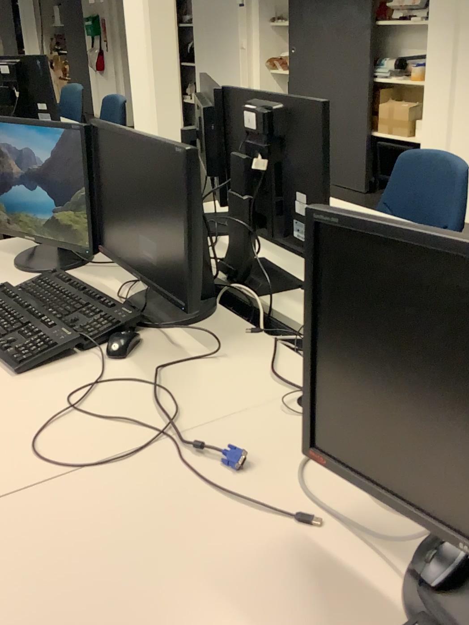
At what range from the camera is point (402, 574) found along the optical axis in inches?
37.8

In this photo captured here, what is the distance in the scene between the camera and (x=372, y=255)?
0.85 meters

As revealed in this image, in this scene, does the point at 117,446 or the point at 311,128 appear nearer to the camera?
the point at 117,446

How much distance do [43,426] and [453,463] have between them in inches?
30.6

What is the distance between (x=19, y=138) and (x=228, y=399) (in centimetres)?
117

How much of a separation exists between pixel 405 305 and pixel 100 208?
1.21 metres

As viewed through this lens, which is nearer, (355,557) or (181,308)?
(355,557)

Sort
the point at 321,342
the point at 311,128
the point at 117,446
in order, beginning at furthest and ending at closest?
the point at 311,128
the point at 117,446
the point at 321,342

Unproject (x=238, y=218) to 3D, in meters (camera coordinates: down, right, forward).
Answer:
(-0.26, 0.01, 1.97)

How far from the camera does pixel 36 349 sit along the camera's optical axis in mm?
1578

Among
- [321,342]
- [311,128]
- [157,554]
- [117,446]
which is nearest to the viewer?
[321,342]

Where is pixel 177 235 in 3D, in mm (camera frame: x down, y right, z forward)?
(-169, -124, 1546)

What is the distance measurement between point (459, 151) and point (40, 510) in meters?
4.15

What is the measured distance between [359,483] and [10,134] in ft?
5.14

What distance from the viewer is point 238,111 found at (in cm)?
190

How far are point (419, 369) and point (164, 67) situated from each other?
302cm

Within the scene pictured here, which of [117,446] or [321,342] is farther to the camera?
[117,446]

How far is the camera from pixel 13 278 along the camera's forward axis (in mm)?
1985

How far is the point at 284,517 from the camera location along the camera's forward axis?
1.08 meters

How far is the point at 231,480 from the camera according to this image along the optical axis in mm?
1163

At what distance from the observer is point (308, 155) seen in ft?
5.33

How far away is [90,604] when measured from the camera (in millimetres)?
933

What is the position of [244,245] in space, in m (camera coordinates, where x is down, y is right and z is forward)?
(-0.19, 0.03, 2.02)
